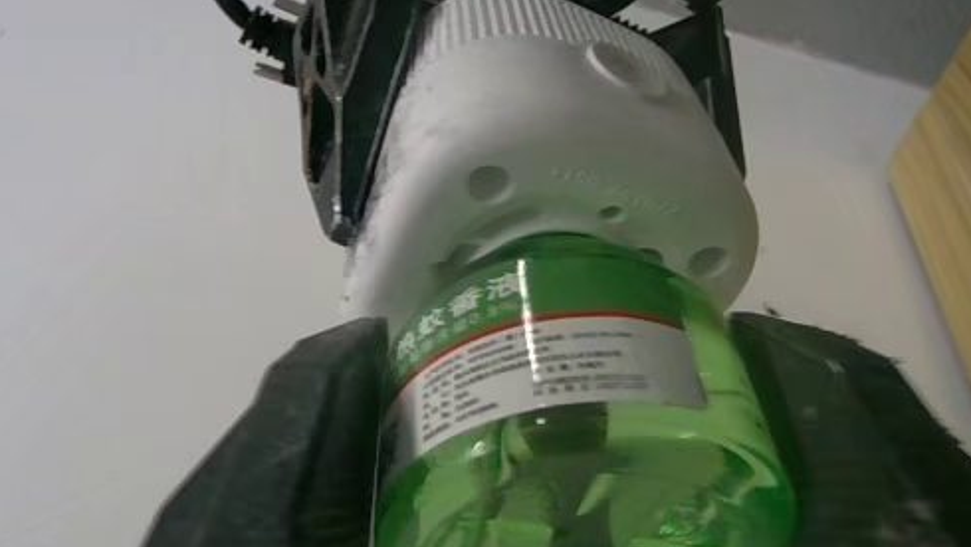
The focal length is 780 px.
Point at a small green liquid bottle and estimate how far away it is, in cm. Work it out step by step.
Location: (587, 494)
Endpoints: (385, 426), (777, 463)
Size in pixels = sqrt((777 - 385)**2 + (463 - 426)**2) = 394 px
Real size ~ 3.8 cm
Depth = focal length * real size / size in pixels = 780 * 3.8 / 394 = 7.5 cm
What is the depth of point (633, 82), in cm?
10.1
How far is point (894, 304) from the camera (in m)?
0.453
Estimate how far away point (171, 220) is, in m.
0.398
